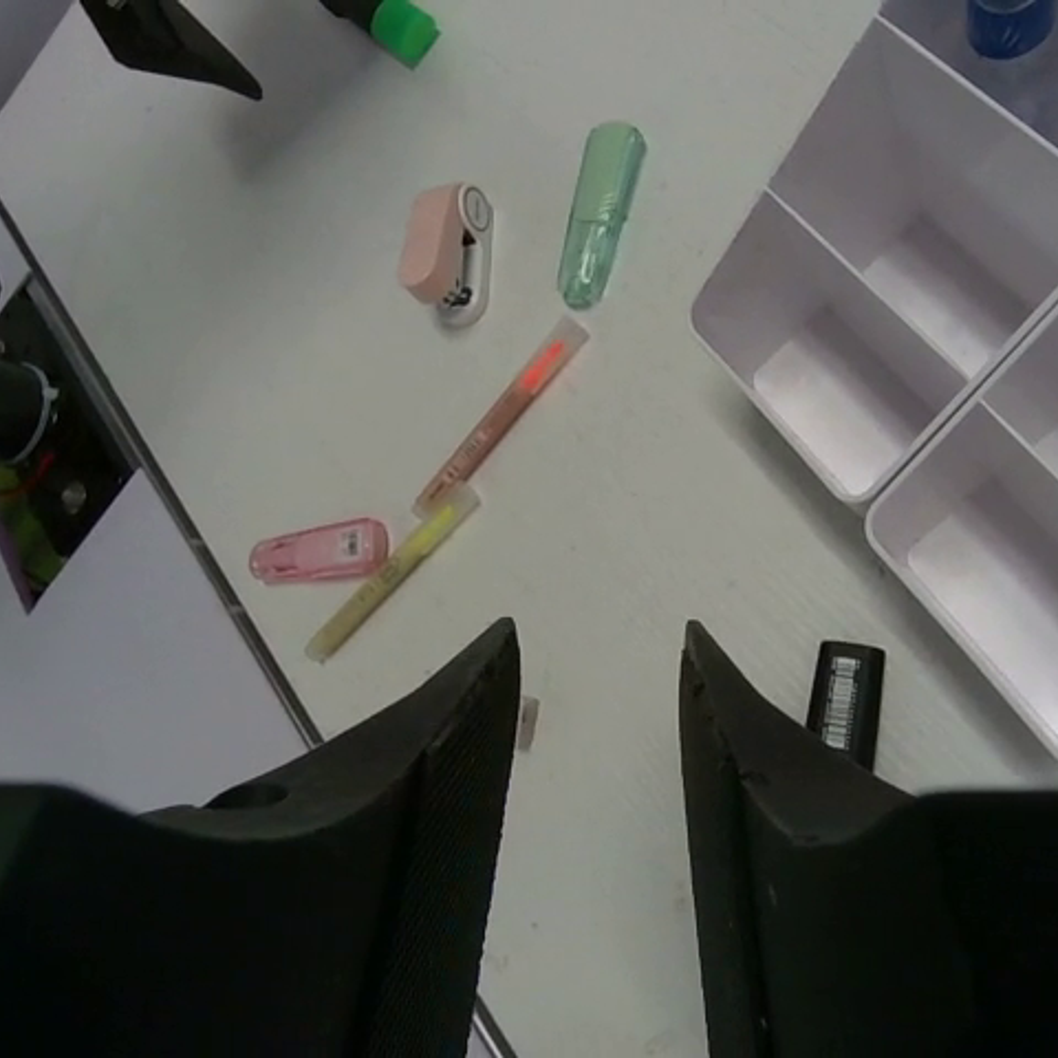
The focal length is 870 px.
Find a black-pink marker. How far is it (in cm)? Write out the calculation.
Pixel: (845, 695)
Edges: (809, 701), (881, 709)
Size in pixels = √((881 − 809)² + (709 − 701)²) = 72 px
Actual size ≈ 2.6 cm
Depth = focal length × actual size / size in pixels = 870 × 2.6 / 72 = 31.4 cm
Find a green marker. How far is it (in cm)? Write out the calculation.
Pixel: (598, 179)
Edges: (578, 310), (621, 121)
Size in pixels = √((621 − 578)² + (310 − 121)²) = 194 px
Actual size ≈ 8.9 cm
Depth = focal length × actual size / size in pixels = 870 × 8.9 / 194 = 39.9 cm
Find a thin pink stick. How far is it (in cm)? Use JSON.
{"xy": [503, 413], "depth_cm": 40.2}
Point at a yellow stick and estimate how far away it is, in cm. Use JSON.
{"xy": [391, 574], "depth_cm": 41.5}
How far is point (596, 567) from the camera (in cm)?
37.9
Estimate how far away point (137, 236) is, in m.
0.556
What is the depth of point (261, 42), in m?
0.535
